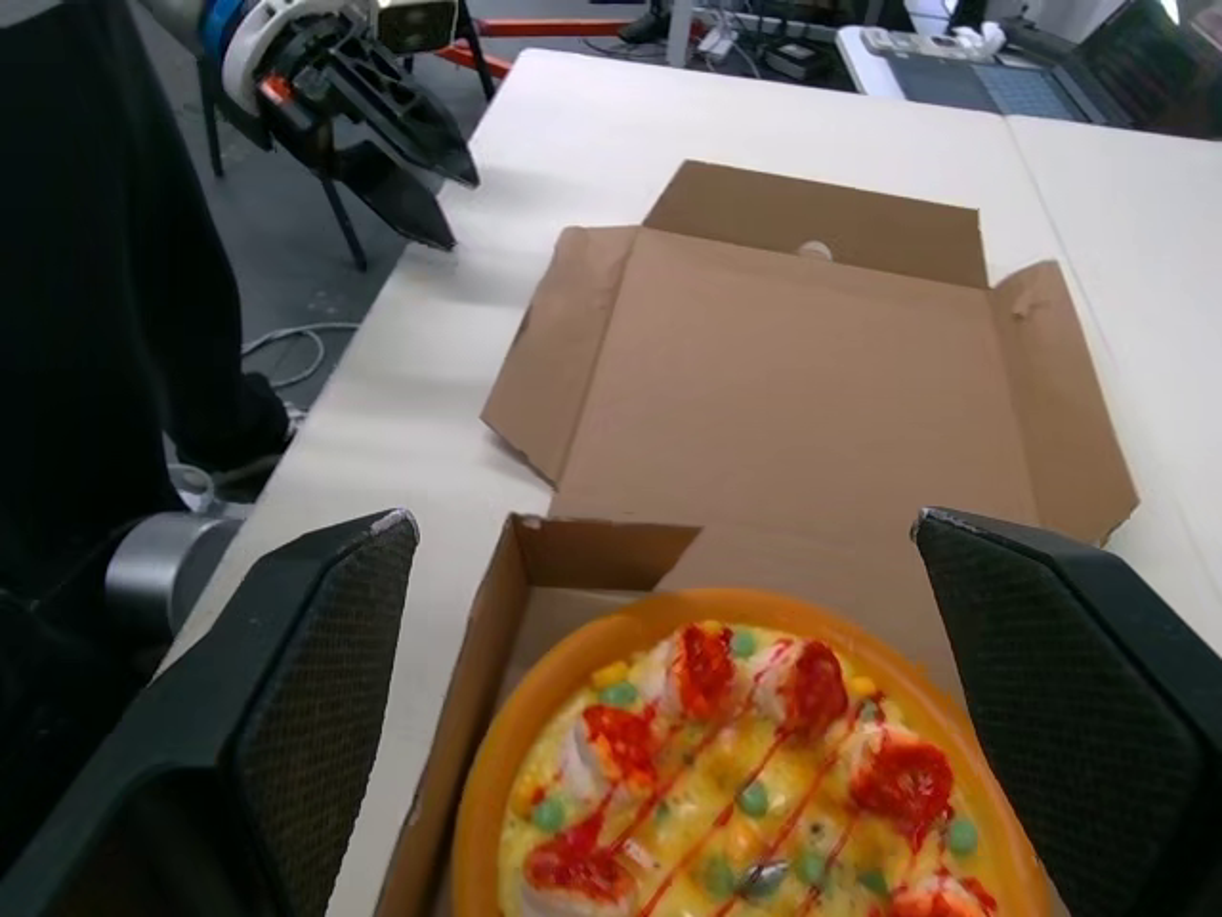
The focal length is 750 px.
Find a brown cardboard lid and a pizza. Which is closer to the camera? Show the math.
Brown cardboard lid: pixel (888, 234), depth ≈ 42.0 cm
Pizza: pixel (728, 772), depth ≈ 20.6 cm
Compare the depths: 20.6 < 42.0
Closer: pizza
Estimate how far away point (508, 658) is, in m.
0.25
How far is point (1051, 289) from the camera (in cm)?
38.3
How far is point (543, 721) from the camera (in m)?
0.22
